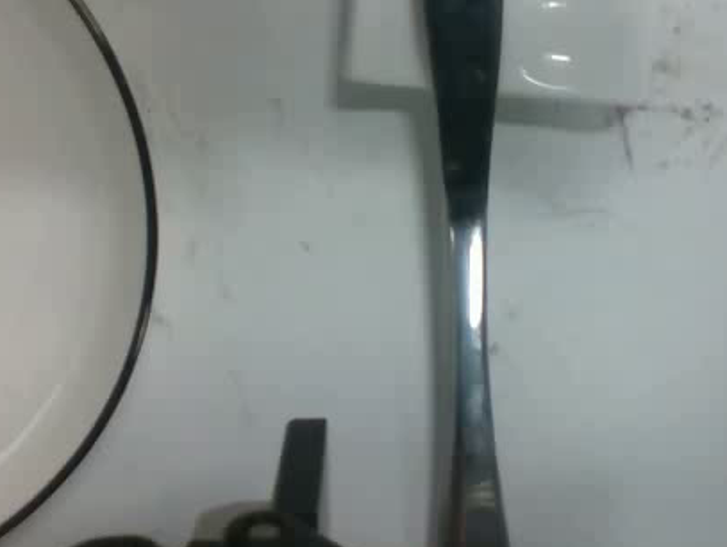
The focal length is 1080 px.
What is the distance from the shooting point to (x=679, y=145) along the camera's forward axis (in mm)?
261

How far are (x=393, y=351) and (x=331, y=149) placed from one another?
0.174 ft

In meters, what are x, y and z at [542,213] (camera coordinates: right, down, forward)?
(0.044, -0.015, 0.265)

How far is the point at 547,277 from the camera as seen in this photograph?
268 millimetres

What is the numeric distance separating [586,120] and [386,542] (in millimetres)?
119

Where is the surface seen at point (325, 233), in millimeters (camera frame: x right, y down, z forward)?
(-9, -10, 267)

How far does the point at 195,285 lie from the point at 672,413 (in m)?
0.125

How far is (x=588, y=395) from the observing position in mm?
274

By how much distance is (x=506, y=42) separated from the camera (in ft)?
0.793

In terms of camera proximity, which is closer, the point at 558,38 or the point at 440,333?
the point at 558,38

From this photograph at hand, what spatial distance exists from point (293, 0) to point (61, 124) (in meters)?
0.063

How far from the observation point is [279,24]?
0.845 feet

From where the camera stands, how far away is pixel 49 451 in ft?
0.898

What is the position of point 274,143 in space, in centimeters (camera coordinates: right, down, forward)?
(-2.2, -3.2, 26.3)

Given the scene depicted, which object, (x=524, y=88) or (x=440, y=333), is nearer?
(x=524, y=88)

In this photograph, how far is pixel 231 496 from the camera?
0.279 m

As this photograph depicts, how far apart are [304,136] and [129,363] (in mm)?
70

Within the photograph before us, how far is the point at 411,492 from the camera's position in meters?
0.279

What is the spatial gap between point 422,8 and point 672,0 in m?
0.061

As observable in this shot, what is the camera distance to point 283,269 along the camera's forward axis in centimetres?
26.8
